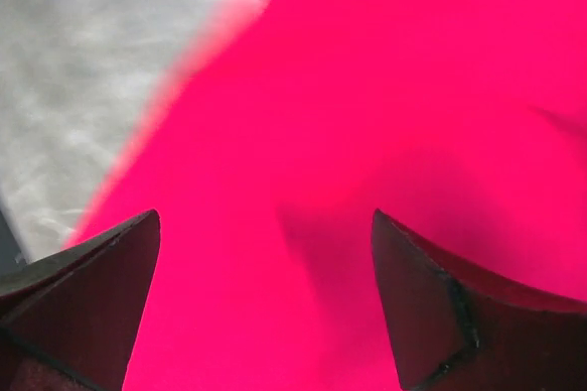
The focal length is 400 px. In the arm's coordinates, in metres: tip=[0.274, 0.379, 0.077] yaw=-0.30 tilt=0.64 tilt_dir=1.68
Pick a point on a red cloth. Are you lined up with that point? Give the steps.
Red cloth: at (409, 79)
Going straight down, the gripper lands at: (300, 177)
Error right in the image ≈ 0.049 m
Error up in the image ≈ 0.050 m
Image right, in the arm's axes = (cos(yaw), sin(yaw)) = (cos(-0.30), sin(-0.30)) = (0.955, -0.296)
Image up, in the arm's axes = (-sin(yaw), cos(yaw)) = (0.296, 0.955)
Move = error right × image right + error up × image up = 0.049 × (0.955, -0.296) + 0.050 × (0.296, 0.955) = (0.062, 0.033) m
Target = tip + move = (0.274, 0.379) + (0.062, 0.033) = (0.336, 0.412) m
Distance to move = √(0.062² + 0.033²) = 0.070 m
Lined up (within 0.02 m)? 0.070 ≥ 0.02, so no
